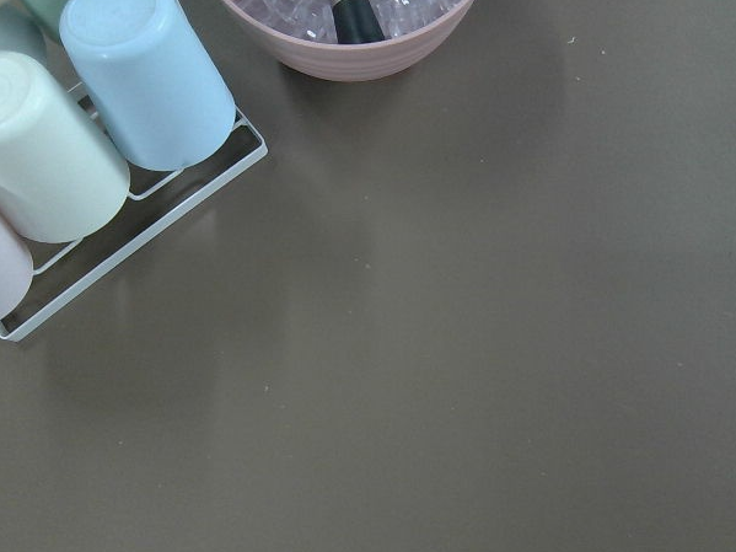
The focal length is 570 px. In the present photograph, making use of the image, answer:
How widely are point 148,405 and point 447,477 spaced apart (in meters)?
0.209

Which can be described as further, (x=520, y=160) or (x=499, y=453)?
(x=520, y=160)

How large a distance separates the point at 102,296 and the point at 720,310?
0.439 meters

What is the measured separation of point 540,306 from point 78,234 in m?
0.301

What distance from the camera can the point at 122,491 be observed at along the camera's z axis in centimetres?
37.7

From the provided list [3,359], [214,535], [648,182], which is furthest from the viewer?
[648,182]

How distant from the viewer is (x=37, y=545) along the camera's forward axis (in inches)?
14.55

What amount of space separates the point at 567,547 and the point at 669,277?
20.0 centimetres

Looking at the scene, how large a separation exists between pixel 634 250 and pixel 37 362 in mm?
430

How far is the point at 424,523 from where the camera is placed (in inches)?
14.61

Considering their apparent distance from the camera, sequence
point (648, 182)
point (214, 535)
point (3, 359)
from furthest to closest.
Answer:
point (648, 182) → point (3, 359) → point (214, 535)

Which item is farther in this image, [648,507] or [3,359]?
[3,359]

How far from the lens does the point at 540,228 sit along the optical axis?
1.369ft

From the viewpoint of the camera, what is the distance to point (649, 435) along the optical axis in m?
0.383

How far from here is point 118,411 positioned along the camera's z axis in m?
0.389

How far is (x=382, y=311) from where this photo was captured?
0.404 meters

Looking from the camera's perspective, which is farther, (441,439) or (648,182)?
(648,182)

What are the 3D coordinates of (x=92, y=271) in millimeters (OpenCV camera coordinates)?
(-194, -3, 404)

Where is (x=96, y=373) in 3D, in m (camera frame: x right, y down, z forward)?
(-0.188, 0.067, 0.395)

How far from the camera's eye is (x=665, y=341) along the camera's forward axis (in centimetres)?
39.8

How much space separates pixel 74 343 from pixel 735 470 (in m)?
0.459

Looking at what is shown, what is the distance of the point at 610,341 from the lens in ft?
1.305

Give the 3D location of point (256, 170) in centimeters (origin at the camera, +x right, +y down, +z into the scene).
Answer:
(-8.3, -7.9, 42.9)
